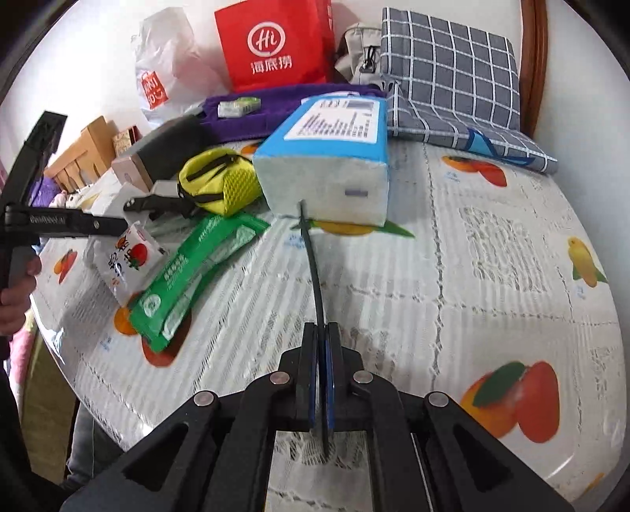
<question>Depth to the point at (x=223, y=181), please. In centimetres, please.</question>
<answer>17.3</answer>
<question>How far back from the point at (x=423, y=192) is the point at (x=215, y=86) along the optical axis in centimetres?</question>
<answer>22.2</answer>
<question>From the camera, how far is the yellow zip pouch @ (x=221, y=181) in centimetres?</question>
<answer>17.3</answer>
